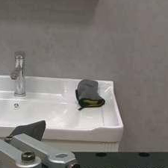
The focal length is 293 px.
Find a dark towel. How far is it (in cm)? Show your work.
Location: (88, 93)
Edges: (76, 98), (98, 90)
Span in pixels = sqrt((98 - 76)^2 + (98 - 90)^2) = 23 px
Physical span: about 9.5 cm
Depth = focal length * physical span / span in pixels = 293 * 9.5 / 23 = 121.0 cm
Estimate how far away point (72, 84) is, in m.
1.243
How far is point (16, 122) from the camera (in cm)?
112.7
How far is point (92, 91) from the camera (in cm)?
115.6
